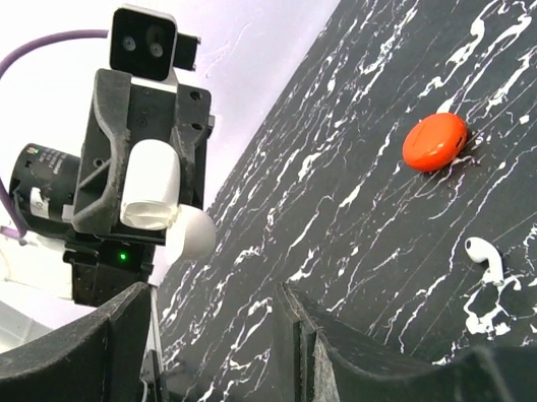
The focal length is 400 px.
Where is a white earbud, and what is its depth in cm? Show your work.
Location: (481, 251)
Endpoints: (474, 238), (502, 285)
Apparent size = √((502 − 474)² + (285 − 238)²) = 55 px
True size ≈ 3.3 cm
Distance from the camera = focal length × true size ÷ apparent size = 400 × 3.3 ÷ 55 = 24.0 cm
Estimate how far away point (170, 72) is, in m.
0.278
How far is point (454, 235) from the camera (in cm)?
27.5
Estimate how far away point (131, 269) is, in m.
0.340
